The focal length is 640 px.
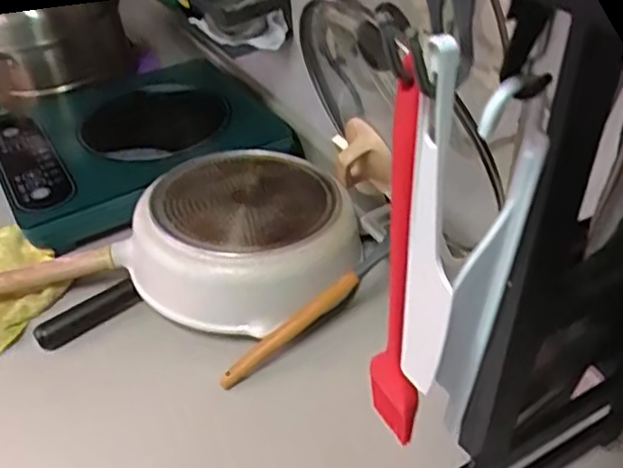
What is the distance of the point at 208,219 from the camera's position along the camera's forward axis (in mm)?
710

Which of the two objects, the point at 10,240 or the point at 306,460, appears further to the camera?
the point at 10,240

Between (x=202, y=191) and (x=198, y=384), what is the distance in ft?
0.770

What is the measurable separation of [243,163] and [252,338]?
0.252m

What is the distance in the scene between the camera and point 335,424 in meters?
0.719

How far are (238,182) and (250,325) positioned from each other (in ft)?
0.649

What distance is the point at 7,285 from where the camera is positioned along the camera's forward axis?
2.499 feet

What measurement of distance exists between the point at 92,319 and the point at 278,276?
0.232 m

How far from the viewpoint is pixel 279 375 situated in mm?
696

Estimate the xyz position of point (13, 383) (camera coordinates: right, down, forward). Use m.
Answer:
(-0.331, 0.166, 0.705)

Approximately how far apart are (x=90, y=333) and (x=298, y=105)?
0.545 metres

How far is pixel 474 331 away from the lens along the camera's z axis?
278 millimetres

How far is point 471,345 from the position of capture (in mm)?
284

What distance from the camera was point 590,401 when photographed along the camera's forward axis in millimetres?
521

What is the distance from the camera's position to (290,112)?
111.9 cm

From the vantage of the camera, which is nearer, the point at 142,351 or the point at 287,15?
the point at 142,351

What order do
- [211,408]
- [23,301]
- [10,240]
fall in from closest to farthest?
[211,408], [23,301], [10,240]

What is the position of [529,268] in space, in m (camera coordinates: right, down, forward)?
(0.115, 0.018, 0.337)

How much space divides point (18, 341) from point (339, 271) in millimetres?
370

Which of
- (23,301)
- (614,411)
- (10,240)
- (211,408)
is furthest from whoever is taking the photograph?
(10,240)

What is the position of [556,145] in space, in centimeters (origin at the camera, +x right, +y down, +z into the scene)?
(11.0, -3.9, 28.6)

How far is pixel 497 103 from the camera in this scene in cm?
20.4

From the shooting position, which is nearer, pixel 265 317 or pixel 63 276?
pixel 265 317
